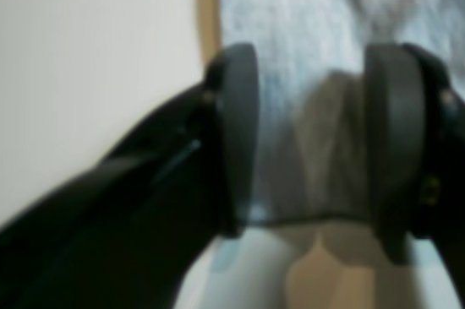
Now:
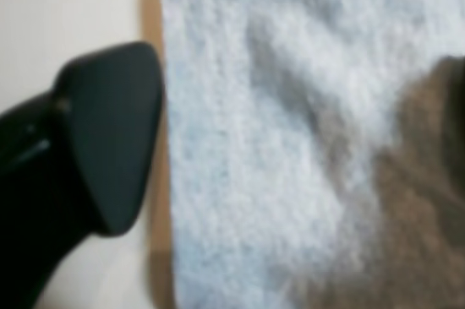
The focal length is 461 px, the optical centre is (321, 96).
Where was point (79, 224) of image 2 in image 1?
on the gripper
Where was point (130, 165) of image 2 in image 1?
on the gripper
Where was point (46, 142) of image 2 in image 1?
on the gripper
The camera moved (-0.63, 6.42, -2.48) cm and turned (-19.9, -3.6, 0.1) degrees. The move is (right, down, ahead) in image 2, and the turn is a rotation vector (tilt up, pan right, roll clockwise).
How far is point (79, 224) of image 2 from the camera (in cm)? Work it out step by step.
Match in image 1: it moves with the camera, so can't triangulate
Depth by eye ≈ 8.0 cm
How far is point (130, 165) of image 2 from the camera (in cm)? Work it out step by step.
Match in image 1: it moves with the camera, so can't triangulate
Depth by eye ≈ 9.0 cm
